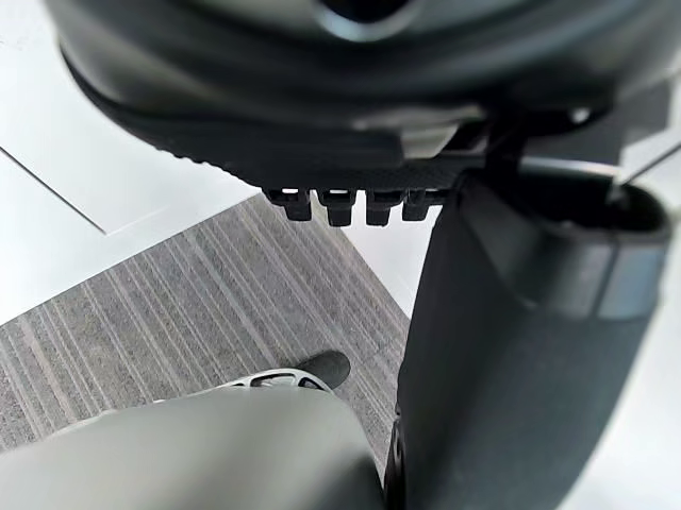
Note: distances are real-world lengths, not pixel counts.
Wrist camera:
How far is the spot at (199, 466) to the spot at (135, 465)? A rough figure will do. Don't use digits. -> Two centimetres
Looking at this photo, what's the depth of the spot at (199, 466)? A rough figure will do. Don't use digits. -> Ten centimetres
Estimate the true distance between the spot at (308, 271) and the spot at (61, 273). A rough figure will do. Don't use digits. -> Forty-three centimetres
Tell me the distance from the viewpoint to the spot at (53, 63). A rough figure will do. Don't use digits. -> Thirty-one centimetres
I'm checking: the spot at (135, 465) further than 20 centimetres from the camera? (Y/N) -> N
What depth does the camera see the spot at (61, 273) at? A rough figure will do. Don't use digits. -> Fifty-five centimetres
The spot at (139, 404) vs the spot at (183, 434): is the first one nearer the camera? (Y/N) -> N
